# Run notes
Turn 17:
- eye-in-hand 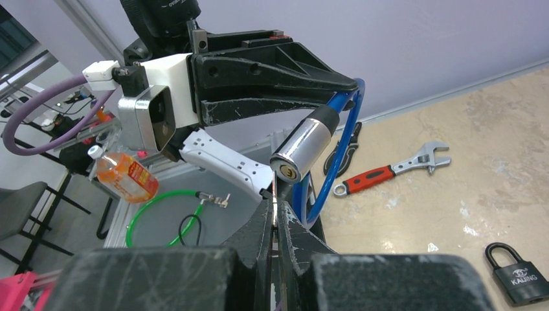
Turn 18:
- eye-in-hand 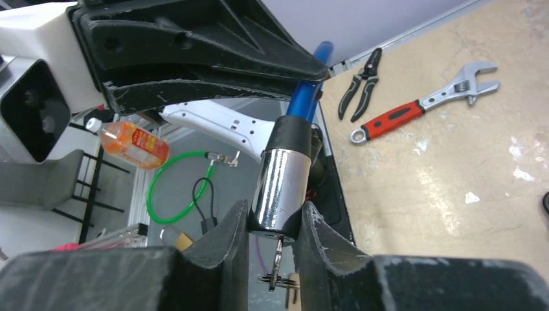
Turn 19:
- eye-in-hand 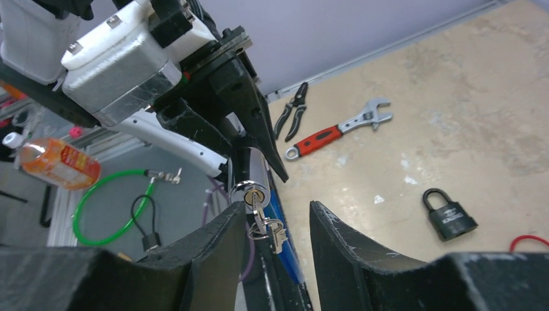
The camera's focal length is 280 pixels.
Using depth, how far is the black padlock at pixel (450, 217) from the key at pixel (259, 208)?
16.5 in

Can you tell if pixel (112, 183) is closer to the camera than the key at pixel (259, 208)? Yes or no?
no

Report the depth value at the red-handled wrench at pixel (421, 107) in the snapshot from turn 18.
18.9 in

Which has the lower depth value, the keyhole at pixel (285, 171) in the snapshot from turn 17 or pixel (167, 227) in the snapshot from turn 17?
the keyhole at pixel (285, 171) in the snapshot from turn 17

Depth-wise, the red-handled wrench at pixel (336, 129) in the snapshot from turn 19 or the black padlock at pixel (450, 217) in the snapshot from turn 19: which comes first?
the black padlock

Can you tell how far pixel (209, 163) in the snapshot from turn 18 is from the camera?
27.2 in

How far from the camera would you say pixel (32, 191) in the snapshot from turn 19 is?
81.1 in

